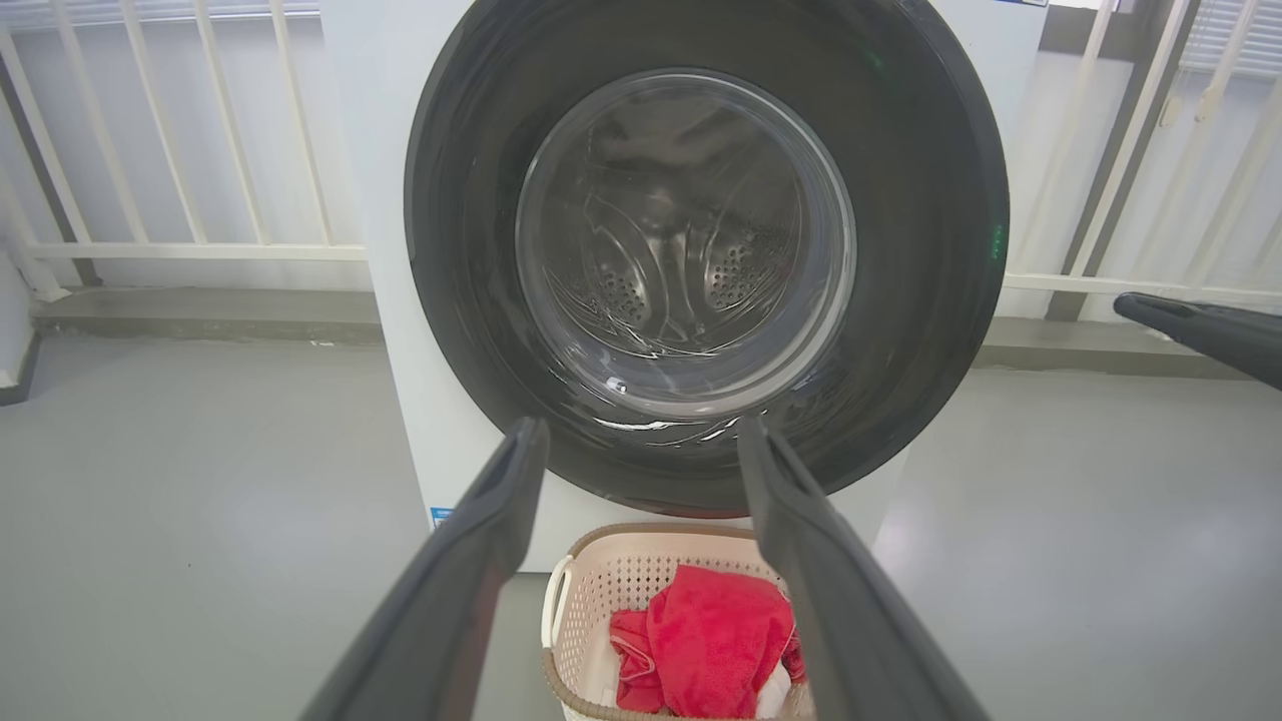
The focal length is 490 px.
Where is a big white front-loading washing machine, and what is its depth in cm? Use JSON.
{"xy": [678, 183], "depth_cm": 46.0}
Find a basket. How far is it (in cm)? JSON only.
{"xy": [616, 569], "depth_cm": 58.1}
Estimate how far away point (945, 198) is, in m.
0.384
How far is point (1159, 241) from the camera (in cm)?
127.3
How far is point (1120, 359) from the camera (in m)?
1.281
